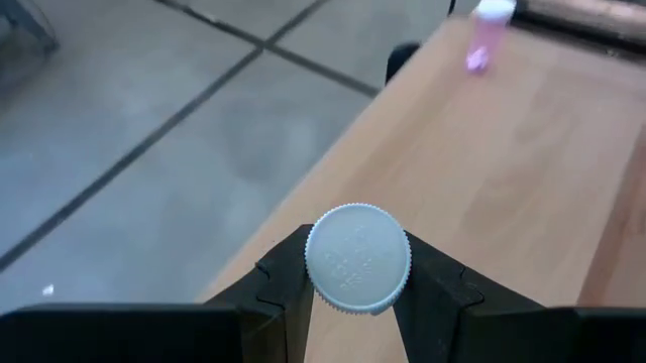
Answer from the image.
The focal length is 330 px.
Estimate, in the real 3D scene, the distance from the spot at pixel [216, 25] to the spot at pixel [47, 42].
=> I get 1.18m.
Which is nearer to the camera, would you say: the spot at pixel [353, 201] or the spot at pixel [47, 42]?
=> Should be the spot at pixel [353, 201].
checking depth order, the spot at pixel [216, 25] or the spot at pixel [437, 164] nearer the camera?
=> It's the spot at pixel [437, 164].
